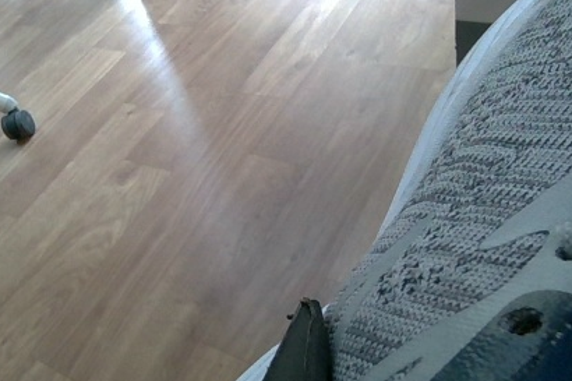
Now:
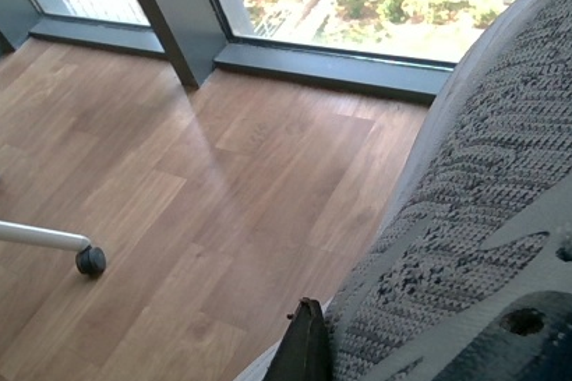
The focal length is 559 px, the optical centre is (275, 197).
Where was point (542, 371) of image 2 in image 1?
on the gripper
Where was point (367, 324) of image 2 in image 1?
on the gripper
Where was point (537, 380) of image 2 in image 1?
on the gripper
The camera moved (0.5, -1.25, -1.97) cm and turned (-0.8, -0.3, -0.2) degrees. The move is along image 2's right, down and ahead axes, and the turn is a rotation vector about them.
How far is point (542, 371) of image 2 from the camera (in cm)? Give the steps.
Match in image 1: it moves with the camera, so can't triangulate
Estimated depth ≈ 6.2 cm
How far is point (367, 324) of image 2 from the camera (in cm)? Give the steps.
Match in image 1: it moves with the camera, so can't triangulate
Estimated depth ≈ 8.8 cm
